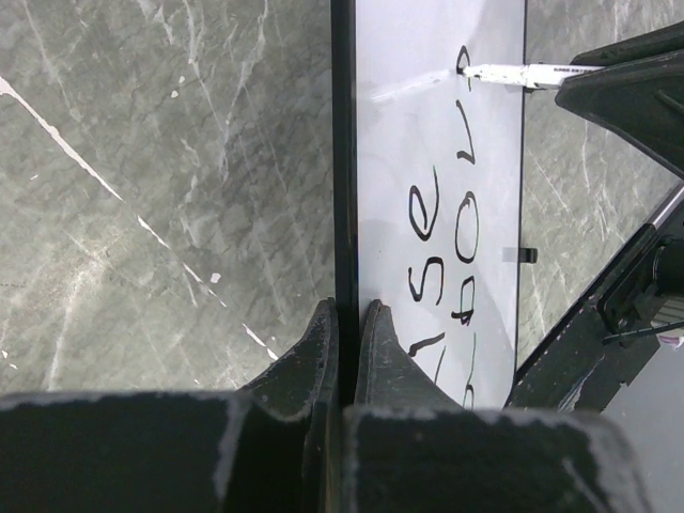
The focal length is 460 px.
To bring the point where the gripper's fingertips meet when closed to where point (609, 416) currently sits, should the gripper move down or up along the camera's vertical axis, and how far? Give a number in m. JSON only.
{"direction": "down", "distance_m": 0.158}

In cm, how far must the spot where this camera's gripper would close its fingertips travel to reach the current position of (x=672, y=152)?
15.2

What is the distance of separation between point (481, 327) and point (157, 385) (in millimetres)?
216

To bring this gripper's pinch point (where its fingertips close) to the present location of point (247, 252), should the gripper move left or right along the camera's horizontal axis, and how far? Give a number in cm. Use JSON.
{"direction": "left", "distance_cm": 7.2}

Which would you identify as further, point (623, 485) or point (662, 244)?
point (662, 244)

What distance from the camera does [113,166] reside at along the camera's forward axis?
0.295 m

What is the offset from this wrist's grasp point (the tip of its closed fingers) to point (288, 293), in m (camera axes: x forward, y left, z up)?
(0.194, 0.045, -0.009)

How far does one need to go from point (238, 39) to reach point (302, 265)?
0.160 metres

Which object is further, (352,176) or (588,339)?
(588,339)

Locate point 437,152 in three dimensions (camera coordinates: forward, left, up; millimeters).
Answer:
(186, -39, 42)

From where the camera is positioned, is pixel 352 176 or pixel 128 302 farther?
pixel 128 302

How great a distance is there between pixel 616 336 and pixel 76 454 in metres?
0.529

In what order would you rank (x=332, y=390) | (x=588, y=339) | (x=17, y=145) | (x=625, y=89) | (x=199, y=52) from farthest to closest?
1. (x=588, y=339)
2. (x=199, y=52)
3. (x=17, y=145)
4. (x=625, y=89)
5. (x=332, y=390)

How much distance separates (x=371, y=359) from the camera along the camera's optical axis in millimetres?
94

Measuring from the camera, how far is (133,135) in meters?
0.297

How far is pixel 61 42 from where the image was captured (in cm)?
28.0

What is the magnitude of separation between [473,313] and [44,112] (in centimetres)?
27.2

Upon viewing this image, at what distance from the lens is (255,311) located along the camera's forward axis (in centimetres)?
33.6

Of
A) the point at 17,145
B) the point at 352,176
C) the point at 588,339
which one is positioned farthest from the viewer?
the point at 588,339

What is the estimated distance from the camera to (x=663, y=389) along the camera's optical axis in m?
0.511

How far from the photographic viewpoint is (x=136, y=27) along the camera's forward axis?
29.2cm

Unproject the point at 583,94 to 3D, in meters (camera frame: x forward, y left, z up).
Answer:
(0.185, -0.101, 0.068)

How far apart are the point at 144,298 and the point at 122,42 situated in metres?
0.159

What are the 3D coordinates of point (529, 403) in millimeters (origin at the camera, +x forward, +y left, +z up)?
(438, -185, -145)

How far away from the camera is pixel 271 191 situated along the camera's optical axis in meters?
0.331

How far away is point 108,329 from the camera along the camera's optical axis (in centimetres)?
30.4
